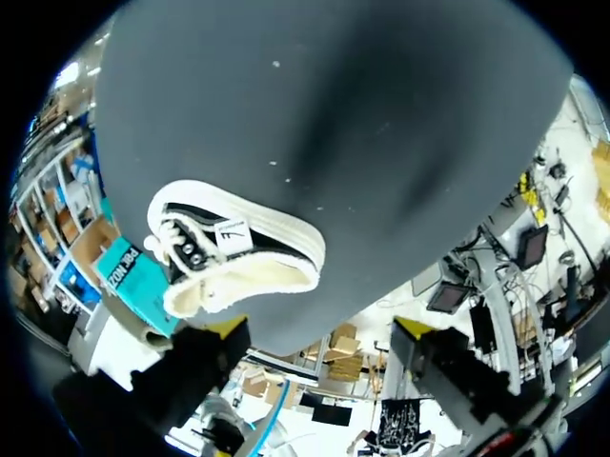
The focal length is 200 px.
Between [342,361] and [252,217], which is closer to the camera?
[252,217]

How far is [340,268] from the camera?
25.8cm

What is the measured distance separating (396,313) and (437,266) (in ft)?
3.342

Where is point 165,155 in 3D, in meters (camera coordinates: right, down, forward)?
(-0.204, -0.118, 0.190)

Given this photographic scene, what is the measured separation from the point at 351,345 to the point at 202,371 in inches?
80.06

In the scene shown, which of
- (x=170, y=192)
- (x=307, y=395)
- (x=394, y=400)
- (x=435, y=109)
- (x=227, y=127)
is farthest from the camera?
(x=307, y=395)

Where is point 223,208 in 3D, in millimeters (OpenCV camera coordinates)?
(-103, -38, 199)

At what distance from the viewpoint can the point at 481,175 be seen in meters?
0.132

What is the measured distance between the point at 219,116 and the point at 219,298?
0.666ft

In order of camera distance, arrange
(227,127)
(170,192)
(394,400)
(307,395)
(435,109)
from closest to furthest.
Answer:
(435,109) < (227,127) < (170,192) < (394,400) < (307,395)

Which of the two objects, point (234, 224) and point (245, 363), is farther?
point (245, 363)

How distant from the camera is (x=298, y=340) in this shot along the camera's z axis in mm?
501

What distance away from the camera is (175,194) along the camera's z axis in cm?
19.7

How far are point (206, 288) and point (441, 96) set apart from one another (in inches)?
12.26

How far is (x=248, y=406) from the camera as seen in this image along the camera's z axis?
2048 millimetres

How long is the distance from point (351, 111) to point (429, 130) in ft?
0.215

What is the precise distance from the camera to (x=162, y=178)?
0.218m

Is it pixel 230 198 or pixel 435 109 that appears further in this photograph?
pixel 230 198

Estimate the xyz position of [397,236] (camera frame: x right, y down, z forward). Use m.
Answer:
(0.087, -0.008, 0.204)

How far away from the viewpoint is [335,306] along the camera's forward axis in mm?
328

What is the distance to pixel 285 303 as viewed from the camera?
0.361 meters

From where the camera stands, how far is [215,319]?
584 millimetres

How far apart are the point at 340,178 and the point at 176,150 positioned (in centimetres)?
20.5
